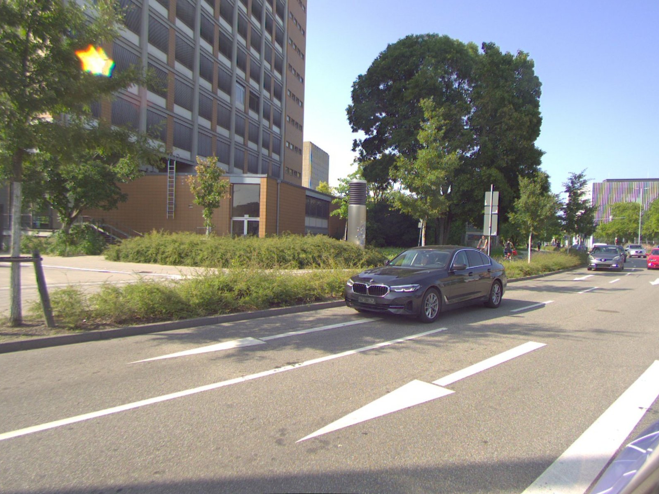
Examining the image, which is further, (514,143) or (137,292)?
(514,143)

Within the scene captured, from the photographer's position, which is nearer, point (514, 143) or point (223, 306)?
point (223, 306)

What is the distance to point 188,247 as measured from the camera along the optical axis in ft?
59.5

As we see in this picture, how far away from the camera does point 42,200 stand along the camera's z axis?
71.6 ft

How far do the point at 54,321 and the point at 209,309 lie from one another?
2.60 meters

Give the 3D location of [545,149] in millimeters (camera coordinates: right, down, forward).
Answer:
(17152, -7458, 33218)

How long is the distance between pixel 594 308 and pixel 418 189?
6.09 m

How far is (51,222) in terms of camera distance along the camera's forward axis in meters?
29.6

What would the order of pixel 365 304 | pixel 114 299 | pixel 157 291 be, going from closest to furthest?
1. pixel 114 299
2. pixel 157 291
3. pixel 365 304

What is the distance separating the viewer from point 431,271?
8354 mm

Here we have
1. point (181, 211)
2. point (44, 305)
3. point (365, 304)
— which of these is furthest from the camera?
point (181, 211)

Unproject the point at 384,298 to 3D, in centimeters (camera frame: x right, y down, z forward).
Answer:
(104, 94, 787)

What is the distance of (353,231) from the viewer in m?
20.9

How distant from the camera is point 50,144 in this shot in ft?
19.4

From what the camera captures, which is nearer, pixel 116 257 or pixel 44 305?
pixel 44 305

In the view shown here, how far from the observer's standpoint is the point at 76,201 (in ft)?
77.9

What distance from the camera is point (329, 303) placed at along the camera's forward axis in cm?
962

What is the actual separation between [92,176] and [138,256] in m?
6.55

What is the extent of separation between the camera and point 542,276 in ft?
65.2

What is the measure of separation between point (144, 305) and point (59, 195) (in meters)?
20.4

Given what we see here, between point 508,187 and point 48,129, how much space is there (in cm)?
3071

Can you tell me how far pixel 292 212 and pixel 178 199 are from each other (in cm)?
773

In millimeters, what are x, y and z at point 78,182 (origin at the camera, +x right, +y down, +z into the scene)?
(-13671, -3351, 21626)
